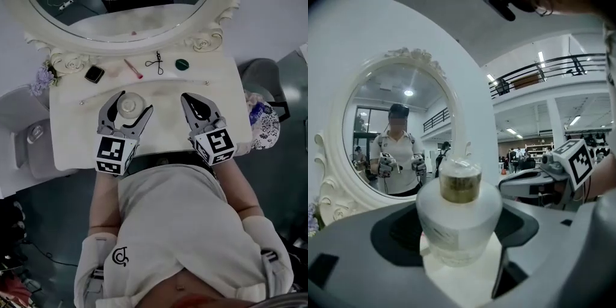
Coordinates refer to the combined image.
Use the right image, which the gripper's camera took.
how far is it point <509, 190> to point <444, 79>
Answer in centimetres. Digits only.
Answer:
52.3
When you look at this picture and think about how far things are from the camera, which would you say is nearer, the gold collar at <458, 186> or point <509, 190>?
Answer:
gold collar at <458, 186>
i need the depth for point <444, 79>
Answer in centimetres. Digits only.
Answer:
37.4
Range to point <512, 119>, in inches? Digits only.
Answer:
135.5
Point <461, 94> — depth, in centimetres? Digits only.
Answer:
48.6
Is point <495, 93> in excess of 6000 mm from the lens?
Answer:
nope
